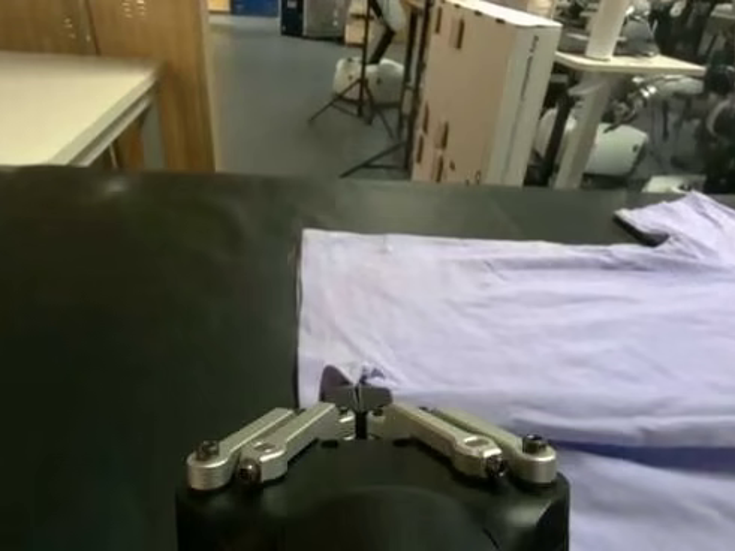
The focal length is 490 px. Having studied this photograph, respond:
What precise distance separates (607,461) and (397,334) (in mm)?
133

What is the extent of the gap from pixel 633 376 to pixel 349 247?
21.4cm

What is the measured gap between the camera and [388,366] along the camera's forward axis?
296mm

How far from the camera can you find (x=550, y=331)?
321 mm

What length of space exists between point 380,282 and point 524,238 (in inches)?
5.28

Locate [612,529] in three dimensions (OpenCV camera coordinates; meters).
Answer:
(0.107, 0.111, 0.220)

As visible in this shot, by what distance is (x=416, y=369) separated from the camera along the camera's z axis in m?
0.294

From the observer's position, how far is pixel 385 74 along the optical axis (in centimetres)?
308.3

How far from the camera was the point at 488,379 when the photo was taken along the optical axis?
0.286 metres

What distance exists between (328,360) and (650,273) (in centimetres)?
24.6

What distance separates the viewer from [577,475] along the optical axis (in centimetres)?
23.8

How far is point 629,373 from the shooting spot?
11.42 inches

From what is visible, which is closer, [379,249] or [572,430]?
[572,430]

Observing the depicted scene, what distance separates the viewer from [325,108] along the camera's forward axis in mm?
2916

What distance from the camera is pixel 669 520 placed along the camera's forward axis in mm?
222

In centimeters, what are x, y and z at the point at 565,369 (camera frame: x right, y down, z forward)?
(11.5, 5.4, 29.3)

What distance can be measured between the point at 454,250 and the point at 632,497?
208 millimetres

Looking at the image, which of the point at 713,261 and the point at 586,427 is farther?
the point at 713,261

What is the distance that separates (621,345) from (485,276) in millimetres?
99

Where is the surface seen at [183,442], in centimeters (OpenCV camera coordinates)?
(-9.9, 9.0, 25.8)
